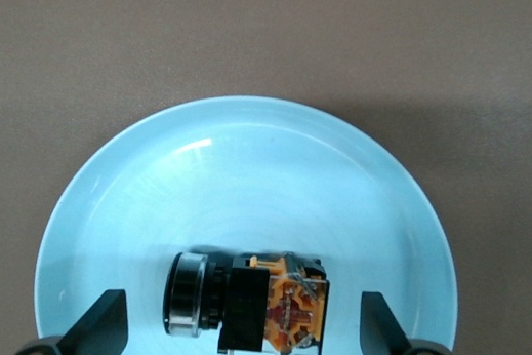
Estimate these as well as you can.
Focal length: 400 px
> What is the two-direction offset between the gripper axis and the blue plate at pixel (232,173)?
Left 0.2 inches, up 2.2 inches.
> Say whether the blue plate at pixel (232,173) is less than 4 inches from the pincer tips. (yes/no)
Yes.
